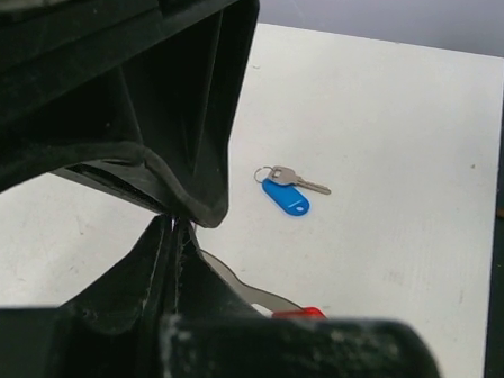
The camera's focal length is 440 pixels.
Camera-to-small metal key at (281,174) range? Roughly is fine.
That's 39 centimetres.
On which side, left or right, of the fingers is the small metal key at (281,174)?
Should be right.
